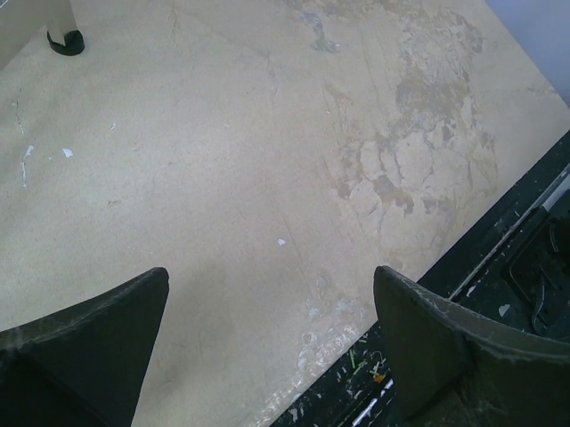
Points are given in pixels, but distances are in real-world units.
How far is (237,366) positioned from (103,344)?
0.153 metres

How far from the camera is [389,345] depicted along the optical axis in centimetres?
12.5

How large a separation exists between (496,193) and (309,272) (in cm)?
25.8

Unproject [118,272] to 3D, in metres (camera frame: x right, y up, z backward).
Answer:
(-0.112, -0.037, -0.224)

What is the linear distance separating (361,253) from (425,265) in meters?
0.069

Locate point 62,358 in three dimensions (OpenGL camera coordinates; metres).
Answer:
(-0.052, -0.032, -0.078)

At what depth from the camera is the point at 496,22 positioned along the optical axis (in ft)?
1.722

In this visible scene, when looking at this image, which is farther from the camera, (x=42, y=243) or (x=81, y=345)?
(x=42, y=243)

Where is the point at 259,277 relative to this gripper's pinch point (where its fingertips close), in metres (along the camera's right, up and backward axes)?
(-0.014, -0.021, -0.110)

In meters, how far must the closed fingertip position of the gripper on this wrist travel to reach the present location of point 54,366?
0.085

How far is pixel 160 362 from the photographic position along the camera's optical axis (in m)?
0.217

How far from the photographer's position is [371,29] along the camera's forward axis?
0.407m

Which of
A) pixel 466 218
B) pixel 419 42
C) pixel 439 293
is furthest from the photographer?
pixel 419 42

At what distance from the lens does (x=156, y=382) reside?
21.2 centimetres

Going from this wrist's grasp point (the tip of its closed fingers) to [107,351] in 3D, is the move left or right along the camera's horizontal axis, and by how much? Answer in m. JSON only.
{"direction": "left", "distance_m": 0.043}

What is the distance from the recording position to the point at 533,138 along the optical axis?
1.493 ft

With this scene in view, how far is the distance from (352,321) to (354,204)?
102mm

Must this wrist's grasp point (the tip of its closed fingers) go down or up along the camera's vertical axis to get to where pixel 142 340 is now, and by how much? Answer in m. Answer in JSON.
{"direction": "down", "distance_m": 0.018}

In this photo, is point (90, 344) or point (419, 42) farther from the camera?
point (419, 42)

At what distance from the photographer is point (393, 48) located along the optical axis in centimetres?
41.0

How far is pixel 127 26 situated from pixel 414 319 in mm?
319

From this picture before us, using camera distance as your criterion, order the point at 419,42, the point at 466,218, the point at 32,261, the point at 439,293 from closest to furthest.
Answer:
the point at 32,261 < the point at 439,293 < the point at 466,218 < the point at 419,42

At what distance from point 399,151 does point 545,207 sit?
0.209 metres

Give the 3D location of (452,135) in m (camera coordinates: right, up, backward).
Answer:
(0.188, 0.093, -0.395)

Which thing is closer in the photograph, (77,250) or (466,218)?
(77,250)

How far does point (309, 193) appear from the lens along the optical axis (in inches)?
11.76

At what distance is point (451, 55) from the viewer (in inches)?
17.74
